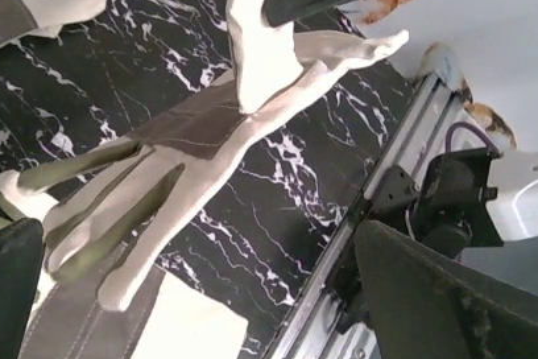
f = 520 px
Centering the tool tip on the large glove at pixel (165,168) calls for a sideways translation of two centimetres to the left.
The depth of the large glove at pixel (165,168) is twenty-eight centimetres.
